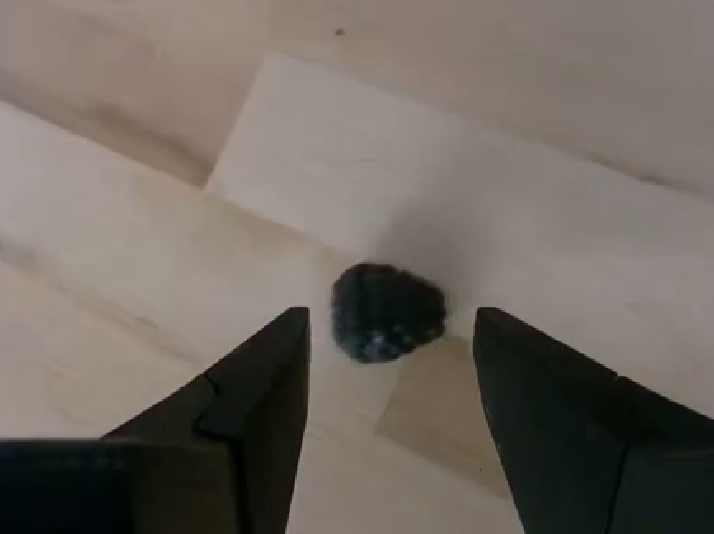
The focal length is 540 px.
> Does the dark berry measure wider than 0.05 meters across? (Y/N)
N
